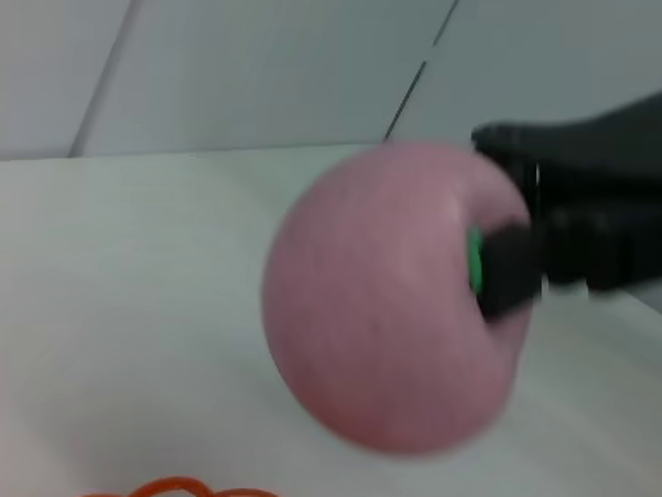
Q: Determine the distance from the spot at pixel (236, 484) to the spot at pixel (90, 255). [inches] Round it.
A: Somewhere around 6 inches.
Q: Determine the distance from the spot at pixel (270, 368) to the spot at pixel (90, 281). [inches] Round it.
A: Somewhere around 4 inches.
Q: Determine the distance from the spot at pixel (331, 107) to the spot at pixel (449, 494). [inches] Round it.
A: Somewhere around 16 inches.
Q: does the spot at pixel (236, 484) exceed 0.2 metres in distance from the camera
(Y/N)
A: Y.
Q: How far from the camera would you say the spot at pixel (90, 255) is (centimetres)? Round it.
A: The spot at pixel (90, 255) sits about 53 centimetres away.
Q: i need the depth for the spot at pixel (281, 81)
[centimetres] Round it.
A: The spot at pixel (281, 81) sits about 74 centimetres away.
